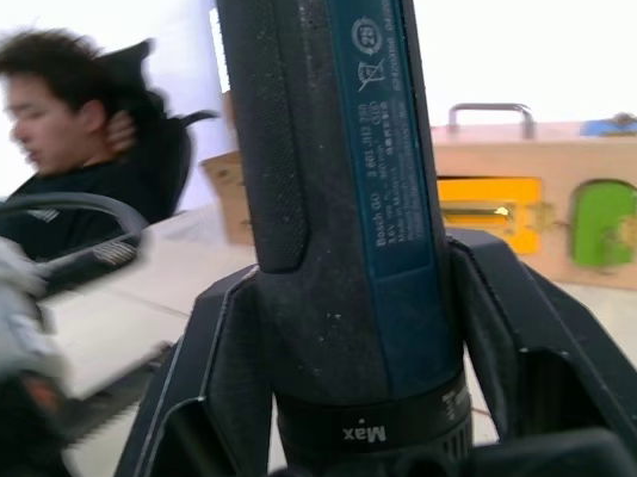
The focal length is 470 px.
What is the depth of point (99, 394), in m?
0.12
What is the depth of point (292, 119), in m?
0.07
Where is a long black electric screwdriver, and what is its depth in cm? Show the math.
Position in the image: (362, 341)
Opposite edges: (252, 218), (436, 193)
Apparent size = √((436 - 252)² + (218 - 193)²) = 186 px
Actual size ≈ 3.1 cm
Distance = focal length · actual size / apparent size = 470 · 3.1 / 186 = 7.8 cm
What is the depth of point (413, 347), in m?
0.08
